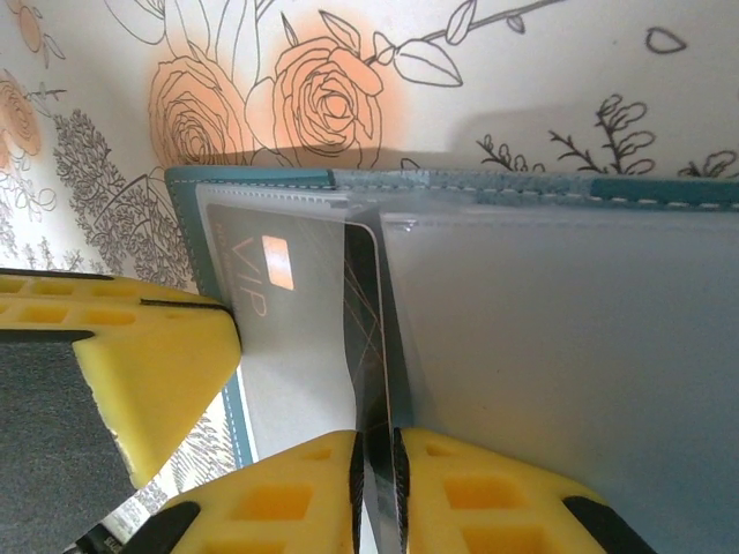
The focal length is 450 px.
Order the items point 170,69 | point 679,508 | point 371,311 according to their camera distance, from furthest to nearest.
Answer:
point 170,69 → point 371,311 → point 679,508

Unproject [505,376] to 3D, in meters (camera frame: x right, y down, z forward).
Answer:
(0.020, 0.015, 0.069)

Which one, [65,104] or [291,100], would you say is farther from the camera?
[65,104]

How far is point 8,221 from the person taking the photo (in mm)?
216

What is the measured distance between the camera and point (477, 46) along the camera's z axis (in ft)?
0.205

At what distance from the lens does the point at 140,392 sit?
0.297 ft

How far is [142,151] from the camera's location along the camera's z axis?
0.123 metres

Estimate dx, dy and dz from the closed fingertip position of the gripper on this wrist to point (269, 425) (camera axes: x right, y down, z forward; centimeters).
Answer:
(-3.1, 0.8, 3.8)

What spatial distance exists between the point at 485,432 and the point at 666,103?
2.15 inches

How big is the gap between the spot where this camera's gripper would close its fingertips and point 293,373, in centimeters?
2.8

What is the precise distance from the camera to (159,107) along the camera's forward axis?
0.110m

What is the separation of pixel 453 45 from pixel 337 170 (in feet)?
0.097

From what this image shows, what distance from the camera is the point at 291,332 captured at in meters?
0.102

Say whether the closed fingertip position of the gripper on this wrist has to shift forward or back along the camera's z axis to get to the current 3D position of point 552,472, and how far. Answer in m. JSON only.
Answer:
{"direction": "back", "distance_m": 0.023}

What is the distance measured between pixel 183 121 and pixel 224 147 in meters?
0.015

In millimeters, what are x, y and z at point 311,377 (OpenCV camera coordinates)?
(-14, 23, 104)

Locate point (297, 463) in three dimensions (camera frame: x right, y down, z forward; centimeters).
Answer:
(-1.2, 3.1, 7.4)

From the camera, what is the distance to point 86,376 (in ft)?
0.273

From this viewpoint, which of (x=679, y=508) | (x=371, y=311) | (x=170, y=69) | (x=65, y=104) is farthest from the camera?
(x=65, y=104)

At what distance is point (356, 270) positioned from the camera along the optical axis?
0.081 meters

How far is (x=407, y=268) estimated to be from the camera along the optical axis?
73 millimetres

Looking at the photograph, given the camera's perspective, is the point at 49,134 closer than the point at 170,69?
No

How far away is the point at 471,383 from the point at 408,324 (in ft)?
0.046

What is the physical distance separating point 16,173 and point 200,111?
0.449 feet

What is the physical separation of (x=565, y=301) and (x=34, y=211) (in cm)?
21.7

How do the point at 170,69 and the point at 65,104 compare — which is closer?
the point at 170,69

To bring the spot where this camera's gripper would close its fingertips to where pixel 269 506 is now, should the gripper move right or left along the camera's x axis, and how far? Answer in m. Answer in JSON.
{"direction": "left", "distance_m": 0.017}
